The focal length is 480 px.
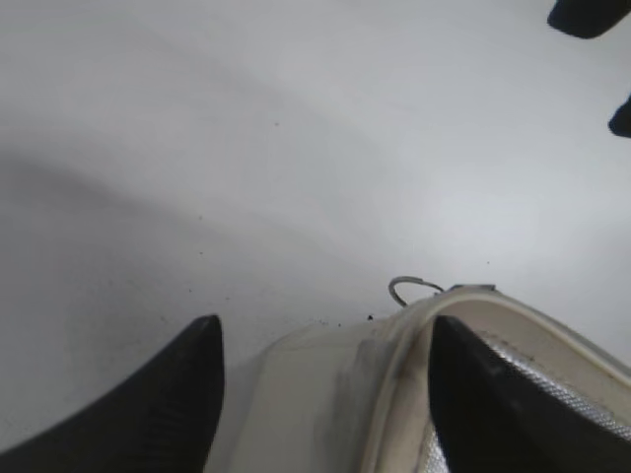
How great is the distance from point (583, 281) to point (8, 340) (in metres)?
0.344

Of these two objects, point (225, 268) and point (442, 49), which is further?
point (442, 49)

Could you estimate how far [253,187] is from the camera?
0.928 feet

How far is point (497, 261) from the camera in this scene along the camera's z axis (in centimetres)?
32.0

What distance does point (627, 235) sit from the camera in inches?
14.14

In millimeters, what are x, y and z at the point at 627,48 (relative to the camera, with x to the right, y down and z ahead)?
(265, -146, 414)

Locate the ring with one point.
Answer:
(413, 287)

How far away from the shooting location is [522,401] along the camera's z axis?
80mm

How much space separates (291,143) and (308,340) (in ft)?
0.392

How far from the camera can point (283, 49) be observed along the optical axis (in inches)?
12.36

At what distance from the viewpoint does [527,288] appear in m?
0.322

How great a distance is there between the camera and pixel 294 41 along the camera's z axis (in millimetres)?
318

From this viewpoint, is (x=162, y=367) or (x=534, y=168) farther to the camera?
(x=534, y=168)

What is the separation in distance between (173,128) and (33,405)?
15.5cm

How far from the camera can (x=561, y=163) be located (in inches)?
14.16

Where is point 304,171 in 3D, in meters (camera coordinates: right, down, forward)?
(-0.007, -0.030, 0.295)

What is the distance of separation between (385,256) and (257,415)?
0.385 feet

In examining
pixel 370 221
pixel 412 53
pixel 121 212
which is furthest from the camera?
pixel 412 53
